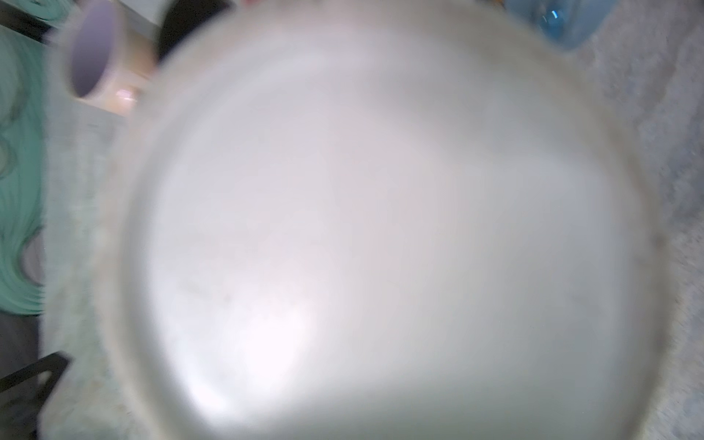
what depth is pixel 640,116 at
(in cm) 17.1 cm.
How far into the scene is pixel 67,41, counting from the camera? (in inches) Looks like 8.5 in.
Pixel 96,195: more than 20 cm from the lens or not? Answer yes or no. Yes.
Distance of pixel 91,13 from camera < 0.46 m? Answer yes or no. Yes.
